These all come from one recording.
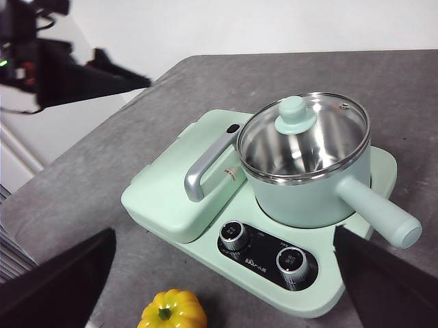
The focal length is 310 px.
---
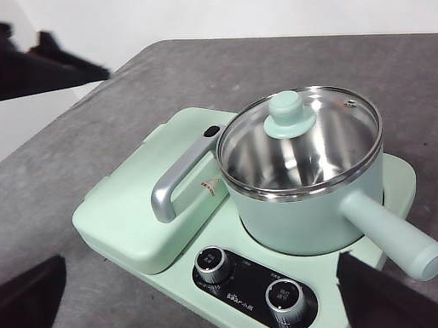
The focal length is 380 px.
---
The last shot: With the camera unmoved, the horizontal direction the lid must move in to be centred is left.
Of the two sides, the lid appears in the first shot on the right.
